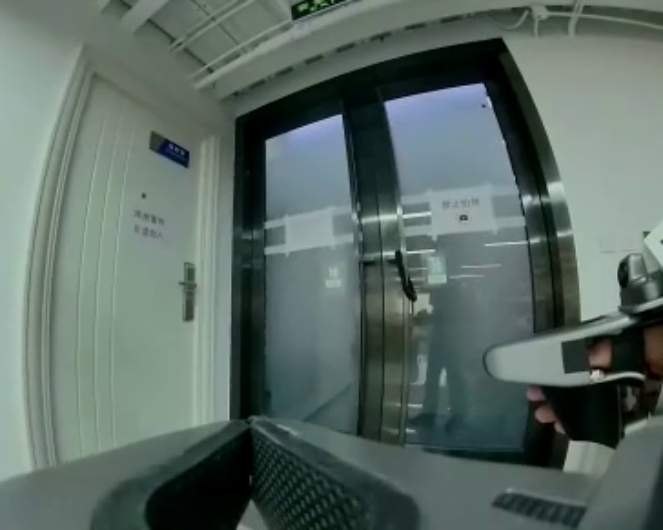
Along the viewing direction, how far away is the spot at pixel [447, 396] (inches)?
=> about 53 in
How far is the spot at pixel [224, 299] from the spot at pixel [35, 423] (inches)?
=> about 48 in
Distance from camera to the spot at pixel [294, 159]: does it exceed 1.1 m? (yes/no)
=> yes
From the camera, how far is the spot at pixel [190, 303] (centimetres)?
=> about 137 cm
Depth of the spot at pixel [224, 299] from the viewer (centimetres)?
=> about 162 cm
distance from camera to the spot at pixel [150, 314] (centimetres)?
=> about 112 cm
